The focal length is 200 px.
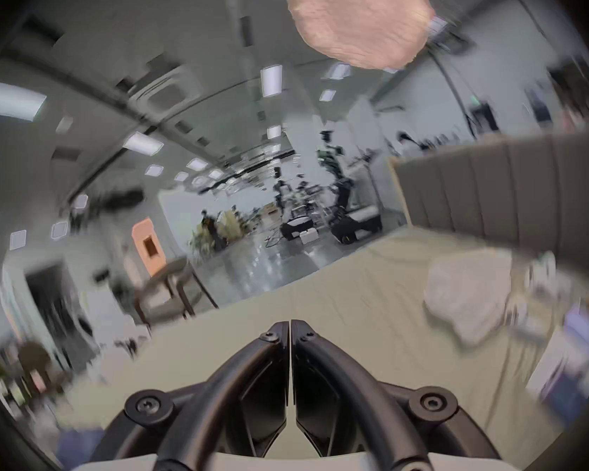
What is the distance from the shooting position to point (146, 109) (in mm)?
2291

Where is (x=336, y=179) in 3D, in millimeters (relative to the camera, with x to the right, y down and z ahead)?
(584, -786, 2701)

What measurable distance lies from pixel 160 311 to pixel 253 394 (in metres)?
1.819

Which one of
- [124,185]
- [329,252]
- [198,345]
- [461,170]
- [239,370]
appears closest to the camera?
[239,370]

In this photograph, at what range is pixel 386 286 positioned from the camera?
61.4cm

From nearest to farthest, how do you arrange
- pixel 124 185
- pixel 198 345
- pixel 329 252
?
pixel 198 345 → pixel 329 252 → pixel 124 185

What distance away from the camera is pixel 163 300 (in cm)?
165.9

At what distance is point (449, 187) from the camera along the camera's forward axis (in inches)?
24.26

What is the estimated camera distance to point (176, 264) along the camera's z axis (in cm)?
167.2

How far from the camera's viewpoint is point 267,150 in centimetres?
737.4

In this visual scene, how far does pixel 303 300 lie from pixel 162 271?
5.218 feet

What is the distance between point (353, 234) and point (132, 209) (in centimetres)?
761.0

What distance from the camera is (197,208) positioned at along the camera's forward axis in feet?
22.132

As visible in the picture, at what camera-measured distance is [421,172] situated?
74.4cm

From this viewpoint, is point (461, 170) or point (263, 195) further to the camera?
point (263, 195)

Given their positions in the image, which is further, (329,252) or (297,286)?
(329,252)

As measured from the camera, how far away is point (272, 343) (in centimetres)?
8.0

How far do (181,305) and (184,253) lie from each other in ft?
19.589

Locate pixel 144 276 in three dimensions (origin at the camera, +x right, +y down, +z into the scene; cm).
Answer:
(-555.9, 153.1, 599.0)

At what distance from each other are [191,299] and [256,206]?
628.7 cm

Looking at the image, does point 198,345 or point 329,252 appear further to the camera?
point 329,252

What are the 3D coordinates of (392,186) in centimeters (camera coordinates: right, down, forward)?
(145.1, -72.0, 268.9)

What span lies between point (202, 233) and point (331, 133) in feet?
19.312
